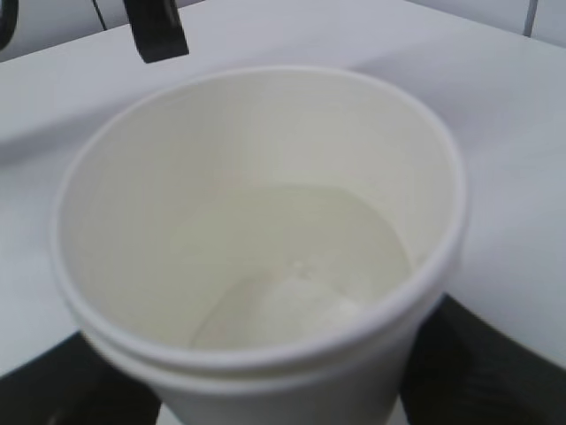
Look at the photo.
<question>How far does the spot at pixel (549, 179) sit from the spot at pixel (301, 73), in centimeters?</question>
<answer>About 19.9 cm, straight-line.</answer>
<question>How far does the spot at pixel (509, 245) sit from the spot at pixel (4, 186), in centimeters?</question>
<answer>About 34.6 cm, straight-line.</answer>
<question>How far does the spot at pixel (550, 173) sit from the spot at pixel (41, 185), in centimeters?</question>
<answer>About 34.1 cm, straight-line.</answer>
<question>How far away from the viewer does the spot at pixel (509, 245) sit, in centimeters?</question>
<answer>I'd say 21.2 cm.</answer>
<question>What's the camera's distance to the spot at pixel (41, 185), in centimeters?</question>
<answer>Somewhere near 32.6 cm.</answer>
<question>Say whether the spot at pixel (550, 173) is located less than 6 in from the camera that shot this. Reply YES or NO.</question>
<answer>NO.</answer>
